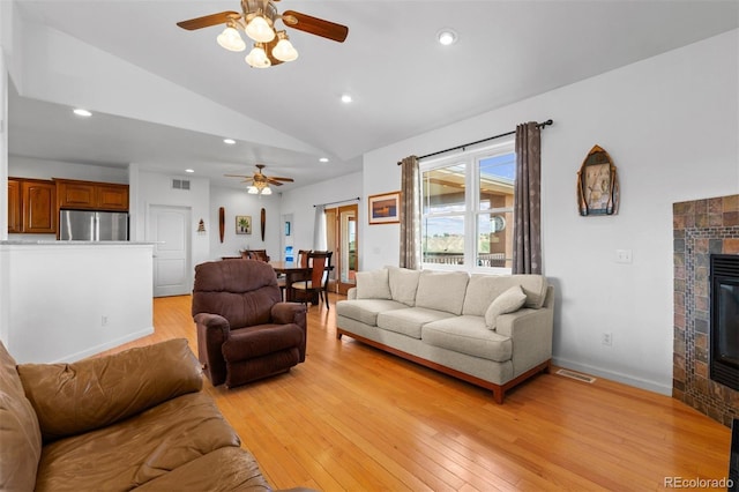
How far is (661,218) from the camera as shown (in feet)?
8.50

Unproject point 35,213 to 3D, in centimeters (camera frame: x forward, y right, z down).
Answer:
(558, -586, -58)

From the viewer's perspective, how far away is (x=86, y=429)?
133cm

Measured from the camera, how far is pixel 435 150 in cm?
422

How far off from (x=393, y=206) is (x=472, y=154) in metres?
1.38

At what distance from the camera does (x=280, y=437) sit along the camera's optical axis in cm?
203

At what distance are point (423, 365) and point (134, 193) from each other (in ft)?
21.1

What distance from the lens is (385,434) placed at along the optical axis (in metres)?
2.05

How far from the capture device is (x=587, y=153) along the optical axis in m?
2.95

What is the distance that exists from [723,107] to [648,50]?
69 centimetres

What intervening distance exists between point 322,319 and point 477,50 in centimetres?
401

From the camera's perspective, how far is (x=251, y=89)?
13.3ft

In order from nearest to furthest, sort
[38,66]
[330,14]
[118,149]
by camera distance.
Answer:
[330,14], [38,66], [118,149]

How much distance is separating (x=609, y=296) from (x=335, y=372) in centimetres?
259

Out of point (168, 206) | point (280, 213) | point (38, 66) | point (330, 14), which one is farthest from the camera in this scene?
point (280, 213)

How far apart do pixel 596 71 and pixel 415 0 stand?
5.68 ft

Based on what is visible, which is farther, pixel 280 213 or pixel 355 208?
pixel 280 213

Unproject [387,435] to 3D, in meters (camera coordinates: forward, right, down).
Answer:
(2.04, 0.11, 1.22)

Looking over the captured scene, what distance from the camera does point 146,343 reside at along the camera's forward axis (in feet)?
12.8

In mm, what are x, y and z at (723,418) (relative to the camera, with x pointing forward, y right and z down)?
(2096, 2329, 1136)

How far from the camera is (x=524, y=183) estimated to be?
3277mm

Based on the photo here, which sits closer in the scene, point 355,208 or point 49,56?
point 49,56
